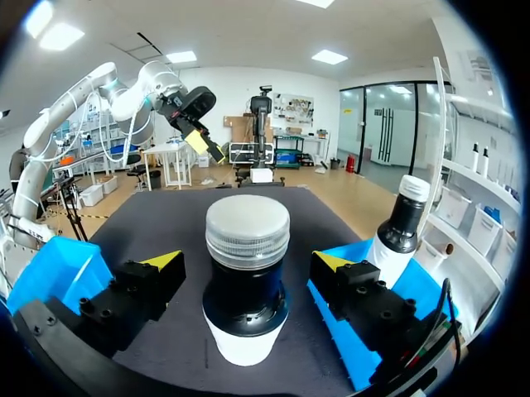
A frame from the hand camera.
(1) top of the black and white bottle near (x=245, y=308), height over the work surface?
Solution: Approximately 19.7 centimetres
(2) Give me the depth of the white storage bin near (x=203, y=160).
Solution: Approximately 390.7 centimetres
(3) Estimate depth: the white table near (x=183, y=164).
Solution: Approximately 269.8 centimetres
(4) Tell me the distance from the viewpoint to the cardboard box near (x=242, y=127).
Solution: Approximately 378.2 centimetres
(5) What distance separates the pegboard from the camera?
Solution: Approximately 413.9 centimetres
